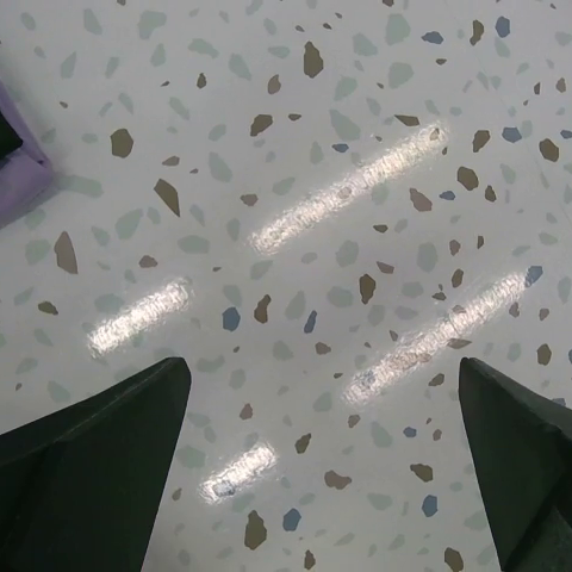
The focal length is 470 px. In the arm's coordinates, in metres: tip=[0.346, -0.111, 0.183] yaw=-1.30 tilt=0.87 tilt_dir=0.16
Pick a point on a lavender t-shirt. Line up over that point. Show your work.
Lavender t-shirt: at (12, 191)
Where the gripper would land: (298, 330)
Error right in the picture: about -0.171 m
Error up in the picture: about 0.086 m
Picture right, in the arm's axes = (cos(yaw), sin(yaw)) = (cos(-1.30), sin(-1.30)) = (0.267, -0.964)
Picture up, in the arm's axes = (-sin(yaw), cos(yaw)) = (0.964, 0.267)
Move = error right * picture right + error up * picture up = -0.171 * (0.267, -0.964) + 0.086 * (0.964, 0.267) = (0.037, 0.188) m
Goal = tip + move = (0.346, -0.111) + (0.037, 0.188) = (0.383, 0.077) m
Length of the move = sqrt(0.037^2 + 0.188^2) = 0.192 m
Lined up before moving (within 0.02 m)? 0.192 >= 0.02, so no
